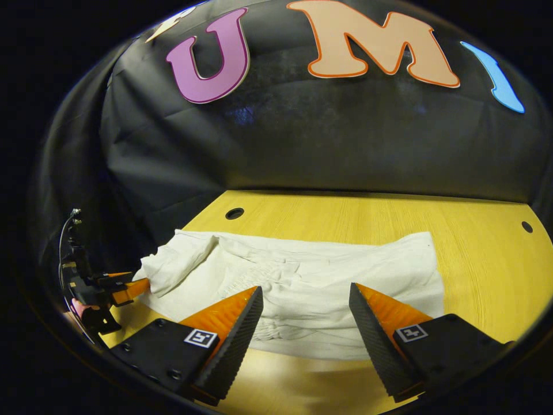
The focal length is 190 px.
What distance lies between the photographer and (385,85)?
0.801ft

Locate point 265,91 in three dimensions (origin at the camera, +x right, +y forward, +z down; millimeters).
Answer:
(-36, 339, -293)

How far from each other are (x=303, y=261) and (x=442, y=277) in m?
0.24

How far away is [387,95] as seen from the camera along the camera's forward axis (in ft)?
0.85

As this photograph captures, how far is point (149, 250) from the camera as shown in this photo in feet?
1.94

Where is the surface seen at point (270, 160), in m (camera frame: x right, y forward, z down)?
(-0.018, 0.471, -0.139)

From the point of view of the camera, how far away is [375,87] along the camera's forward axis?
0.26 m

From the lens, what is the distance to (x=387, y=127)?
0.31 meters

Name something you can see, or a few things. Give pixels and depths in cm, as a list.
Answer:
- gathered waist (280, 289): 22.9 cm
- trousers (337, 265): 24.7 cm

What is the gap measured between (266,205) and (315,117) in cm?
29.3

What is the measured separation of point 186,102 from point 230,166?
0.26 m

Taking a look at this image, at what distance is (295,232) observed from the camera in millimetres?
391

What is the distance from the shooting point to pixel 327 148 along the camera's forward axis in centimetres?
39.6

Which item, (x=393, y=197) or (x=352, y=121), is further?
(x=393, y=197)

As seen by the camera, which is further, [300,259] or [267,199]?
[267,199]

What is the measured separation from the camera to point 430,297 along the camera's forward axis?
149mm

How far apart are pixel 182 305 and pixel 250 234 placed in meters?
0.23

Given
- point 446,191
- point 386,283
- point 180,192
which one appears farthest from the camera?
point 180,192
